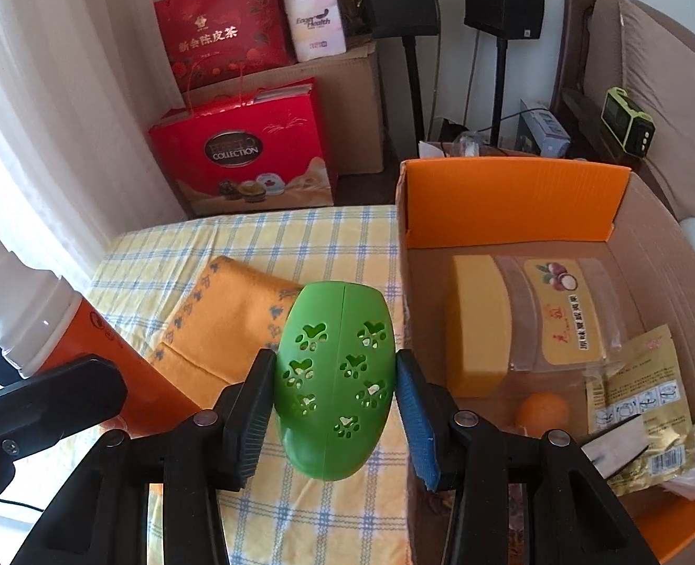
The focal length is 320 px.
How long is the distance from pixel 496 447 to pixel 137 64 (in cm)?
70.1

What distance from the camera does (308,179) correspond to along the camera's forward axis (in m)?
0.569

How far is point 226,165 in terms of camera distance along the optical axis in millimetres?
544

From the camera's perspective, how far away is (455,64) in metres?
0.692

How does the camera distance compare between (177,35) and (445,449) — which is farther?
(177,35)

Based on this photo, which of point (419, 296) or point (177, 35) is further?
point (177, 35)

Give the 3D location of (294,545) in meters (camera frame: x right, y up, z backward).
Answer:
(-0.033, -0.177, -0.162)

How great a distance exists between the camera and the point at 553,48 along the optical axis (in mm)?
581

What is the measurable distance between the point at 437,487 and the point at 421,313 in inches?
7.71

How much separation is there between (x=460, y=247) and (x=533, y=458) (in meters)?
0.246

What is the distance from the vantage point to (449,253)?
0.942 ft

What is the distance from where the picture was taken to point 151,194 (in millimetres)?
459

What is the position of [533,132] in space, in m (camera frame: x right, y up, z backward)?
(0.492, 0.387, -0.680)

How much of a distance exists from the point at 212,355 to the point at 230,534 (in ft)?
0.483

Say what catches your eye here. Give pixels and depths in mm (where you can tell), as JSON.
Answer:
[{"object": "checked worktop", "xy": [332, 235], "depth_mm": 323}, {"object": "folded orange cloth", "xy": [227, 314], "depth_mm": 262}, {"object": "cardboard box", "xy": [668, 261]}, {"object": "yellow block", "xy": [479, 319], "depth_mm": 178}]

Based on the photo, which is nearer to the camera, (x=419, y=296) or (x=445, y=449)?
(x=445, y=449)

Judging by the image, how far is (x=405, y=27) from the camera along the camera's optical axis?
0.469 m

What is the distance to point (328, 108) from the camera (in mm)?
533
